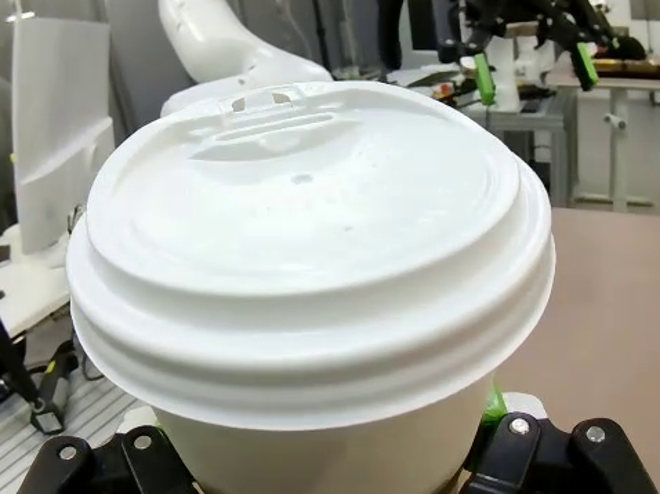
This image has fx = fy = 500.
depth from camera for the spot at (590,345)
Options: 2.095m | 0.733m | 0.433m | 1.239m
-> 0.433m
I need the actual distance from the spot at (202,22) to the spot at (590,345), not the on-screen one.
Options: 0.336m | 1.064m | 1.894m | 0.598m
-> 0.598m
The spot at (588,257) further away than the spot at (489,84)?
Options: No | Yes
-> Yes
